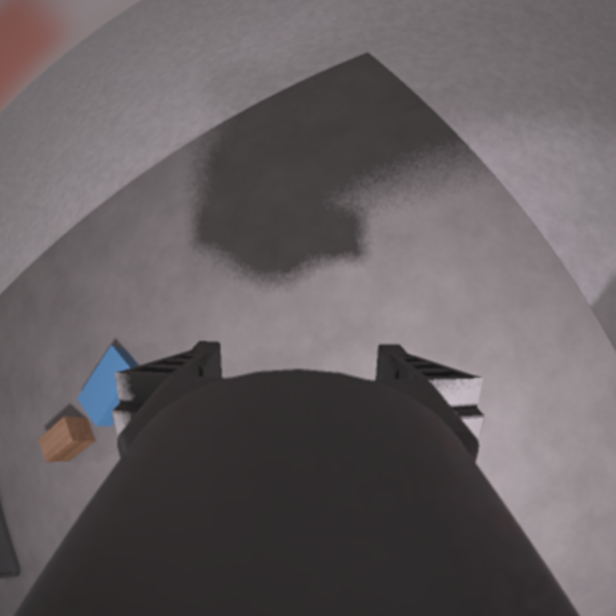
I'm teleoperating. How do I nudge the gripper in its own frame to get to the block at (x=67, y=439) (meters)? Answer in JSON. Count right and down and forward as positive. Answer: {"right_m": -0.289, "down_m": 0.179, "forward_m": 0.205}
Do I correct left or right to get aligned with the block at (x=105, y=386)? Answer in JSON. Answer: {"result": "left"}
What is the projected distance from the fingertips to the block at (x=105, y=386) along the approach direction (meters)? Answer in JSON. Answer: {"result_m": 0.241}
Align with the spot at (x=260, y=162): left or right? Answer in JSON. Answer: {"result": "left"}
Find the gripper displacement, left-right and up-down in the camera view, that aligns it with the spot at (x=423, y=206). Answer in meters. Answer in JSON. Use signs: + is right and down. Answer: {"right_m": 0.139, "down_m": -0.083}
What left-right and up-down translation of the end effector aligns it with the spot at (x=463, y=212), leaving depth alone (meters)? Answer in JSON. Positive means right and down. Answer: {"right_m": 0.182, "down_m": -0.079}
